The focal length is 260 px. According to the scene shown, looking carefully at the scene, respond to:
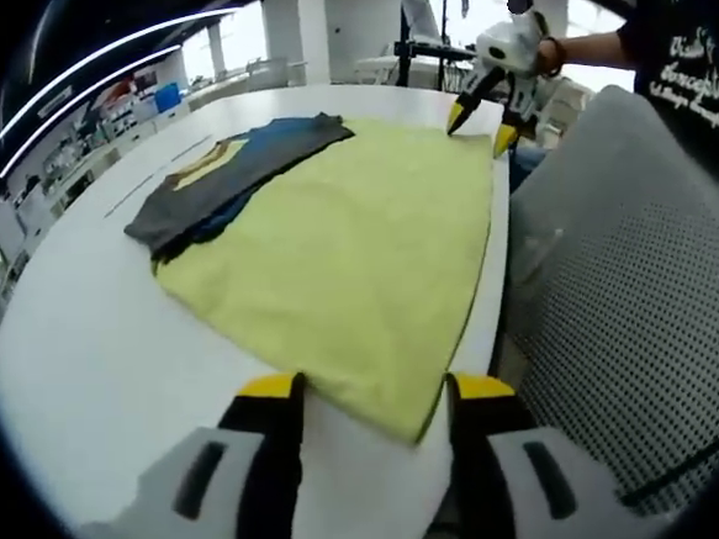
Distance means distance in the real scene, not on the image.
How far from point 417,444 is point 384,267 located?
11.2 cm

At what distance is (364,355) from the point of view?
0.14 metres

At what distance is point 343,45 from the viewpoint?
3.68 m

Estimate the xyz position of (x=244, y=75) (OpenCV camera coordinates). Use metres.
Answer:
(-1.427, -2.322, 2.270)

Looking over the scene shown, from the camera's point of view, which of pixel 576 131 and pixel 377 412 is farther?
pixel 576 131

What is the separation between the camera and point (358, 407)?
0.12 meters

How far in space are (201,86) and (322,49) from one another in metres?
2.58

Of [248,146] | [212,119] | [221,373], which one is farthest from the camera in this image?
[212,119]

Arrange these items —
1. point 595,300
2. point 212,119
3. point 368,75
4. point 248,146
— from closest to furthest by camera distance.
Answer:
1. point 595,300
2. point 248,146
3. point 212,119
4. point 368,75

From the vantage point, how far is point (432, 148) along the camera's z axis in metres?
0.30

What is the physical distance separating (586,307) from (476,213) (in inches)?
5.25

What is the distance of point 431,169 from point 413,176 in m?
0.03

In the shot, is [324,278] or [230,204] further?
[230,204]

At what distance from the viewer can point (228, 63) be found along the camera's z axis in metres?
3.77

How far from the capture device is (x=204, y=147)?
403 mm

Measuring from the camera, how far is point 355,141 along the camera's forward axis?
0.32 meters

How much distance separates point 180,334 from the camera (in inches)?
5.80

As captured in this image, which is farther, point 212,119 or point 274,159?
point 212,119

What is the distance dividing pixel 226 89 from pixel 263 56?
2.71m

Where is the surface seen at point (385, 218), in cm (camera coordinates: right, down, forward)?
(2.1, -4.1, 20.7)

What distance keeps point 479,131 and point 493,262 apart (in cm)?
29.8

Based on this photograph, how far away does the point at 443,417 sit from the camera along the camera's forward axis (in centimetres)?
10.9

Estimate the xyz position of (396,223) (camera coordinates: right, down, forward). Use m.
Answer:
(0.029, -0.036, 0.203)
